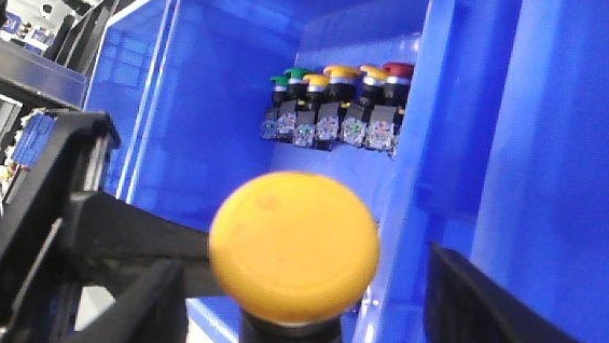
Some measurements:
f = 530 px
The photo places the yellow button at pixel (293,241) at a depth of 0.100 m.
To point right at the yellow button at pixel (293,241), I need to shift 0.003 m left and 0.019 m up.
